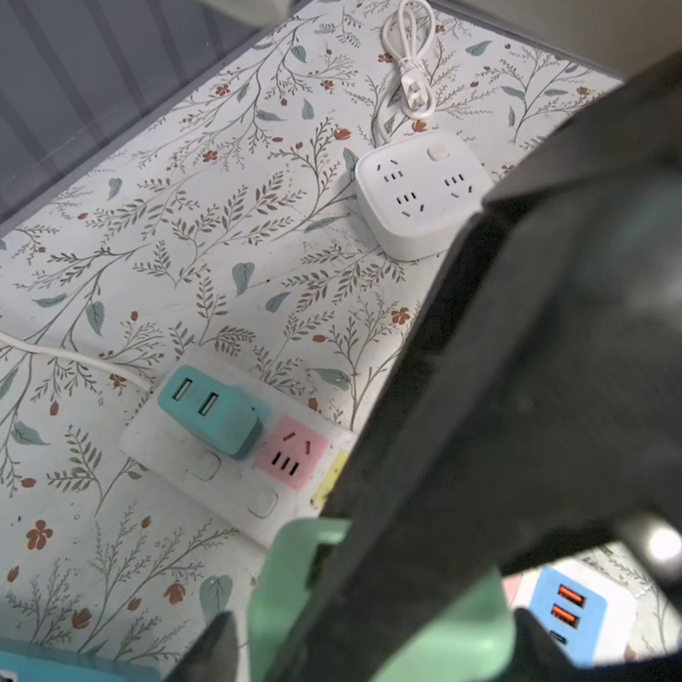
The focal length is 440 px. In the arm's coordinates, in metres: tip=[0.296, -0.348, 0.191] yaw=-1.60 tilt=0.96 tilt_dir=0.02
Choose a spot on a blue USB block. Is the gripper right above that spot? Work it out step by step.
Blue USB block: pixel (215, 410)
Going straight down, the gripper lands at: (391, 636)
Offset right in the picture ~ -0.085 m
Offset up in the picture ~ 0.097 m
Picture right, in the arm's axes = (cos(yaw), sin(yaw)) = (cos(-1.60), sin(-1.60)) = (-0.029, -1.000)
Picture up, in the arm's axes = (-sin(yaw), cos(yaw)) = (1.000, -0.029)
Move = offset right * picture right + offset up * picture up = -0.085 * (-0.029, -1.000) + 0.097 * (1.000, -0.029) = (0.099, 0.082) m
Goal = tip + move = (0.296, -0.348) + (0.099, 0.082) = (0.395, -0.266) m
Length of the move = sqrt(0.099**2 + 0.082**2) = 0.129 m
Lined up (within 0.02 m)? 0.129 >= 0.02, so no
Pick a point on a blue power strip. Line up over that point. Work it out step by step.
Blue power strip: pixel (564, 604)
Going straight down, the gripper lands at: (391, 636)
Offset right in the picture ~ 0.090 m
Offset up in the picture ~ 0.013 m
Picture right, in the arm's axes = (cos(yaw), sin(yaw)) = (cos(-1.60), sin(-1.60)) = (-0.029, -1.000)
Picture up, in the arm's axes = (-sin(yaw), cos(yaw)) = (1.000, -0.029)
Move = offset right * picture right + offset up * picture up = 0.090 * (-0.029, -1.000) + 0.013 * (1.000, -0.029) = (0.010, -0.090) m
Goal = tip + move = (0.296, -0.348) + (0.010, -0.090) = (0.306, -0.438) m
Length of the move = sqrt(0.010**2 + (-0.090)**2) = 0.091 m
Already lined up (within 0.02 m)? 0.091 >= 0.02, so no
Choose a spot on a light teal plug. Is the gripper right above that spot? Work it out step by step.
Light teal plug: pixel (482, 646)
Going straight down, the gripper lands at: (391, 636)
Offset right in the picture ~ 0.018 m
Offset up in the picture ~ -0.001 m
Picture right, in the arm's axes = (cos(yaw), sin(yaw)) = (cos(-1.60), sin(-1.60)) = (-0.029, -1.000)
Picture up, in the arm's axes = (-sin(yaw), cos(yaw)) = (1.000, -0.029)
Move = offset right * picture right + offset up * picture up = 0.018 * (-0.029, -1.000) + (-0.001) * (1.000, -0.029) = (-0.002, -0.018) m
Goal = tip + move = (0.296, -0.348) + (-0.002, -0.018) = (0.294, -0.366) m
Length of the move = sqrt((-0.002)**2 + (-0.018)**2) = 0.018 m
Lined up (within 0.02 m)? 0.018 < 0.02, so yes
